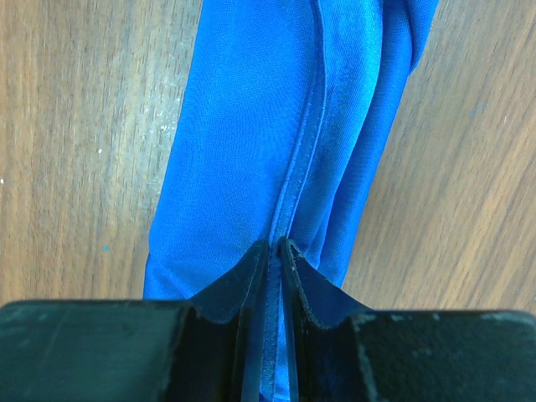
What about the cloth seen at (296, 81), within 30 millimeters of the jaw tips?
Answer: no
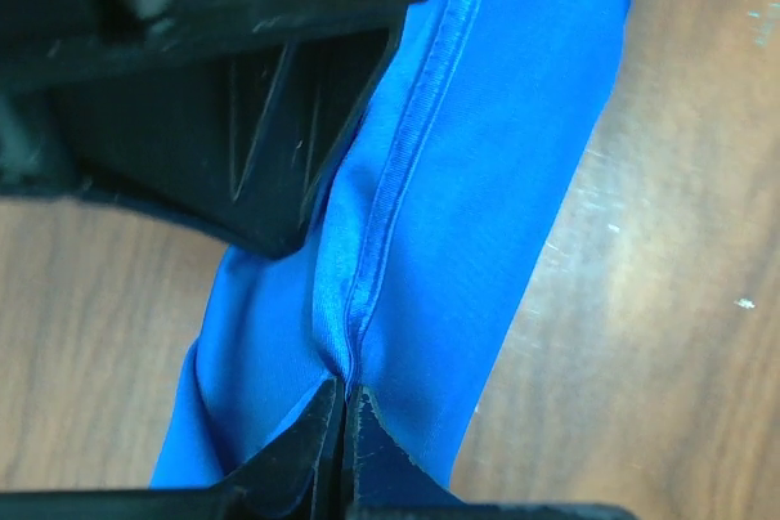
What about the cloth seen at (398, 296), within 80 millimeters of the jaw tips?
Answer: yes
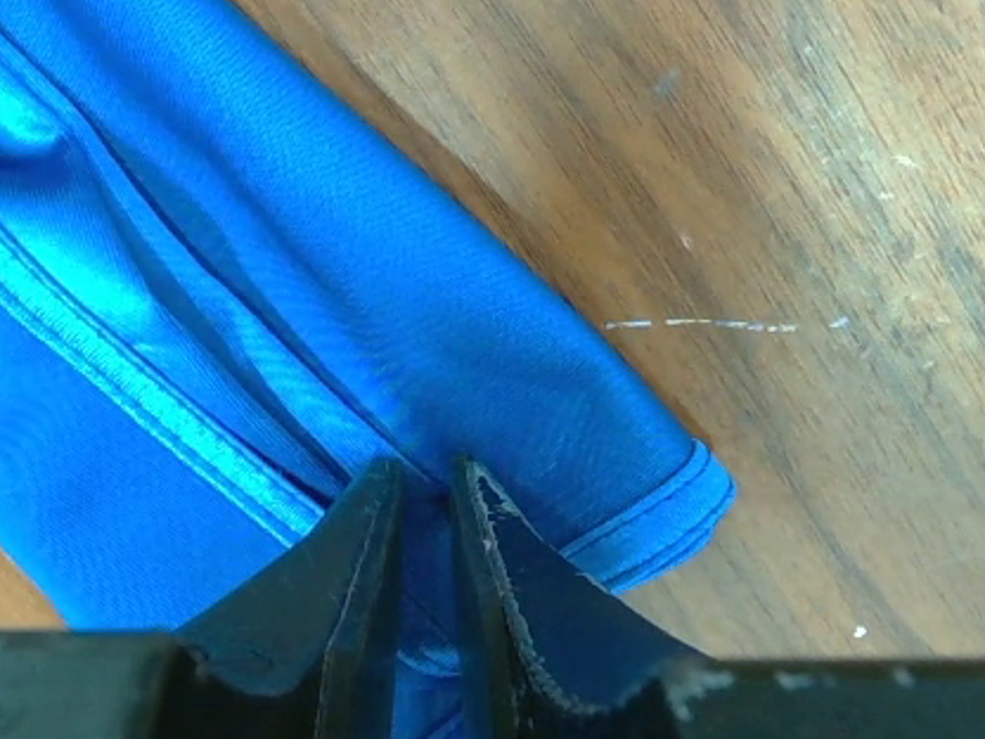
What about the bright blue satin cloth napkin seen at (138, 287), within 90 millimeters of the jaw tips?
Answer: yes
